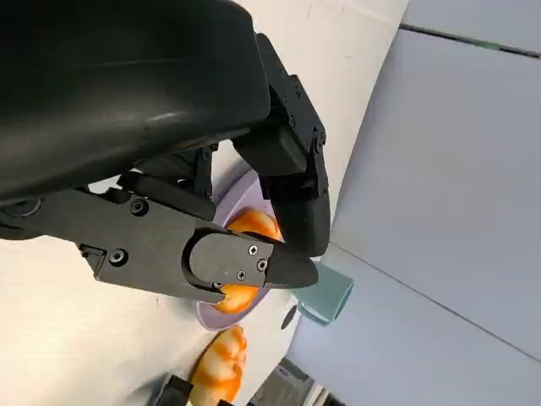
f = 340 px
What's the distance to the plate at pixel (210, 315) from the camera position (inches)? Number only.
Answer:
13
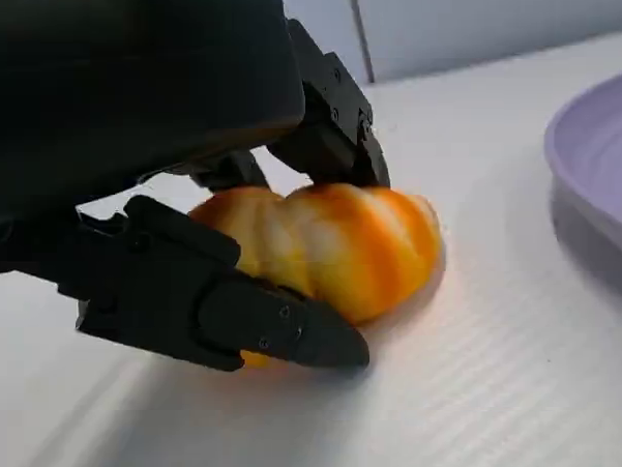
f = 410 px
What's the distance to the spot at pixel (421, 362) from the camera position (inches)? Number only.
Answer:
5
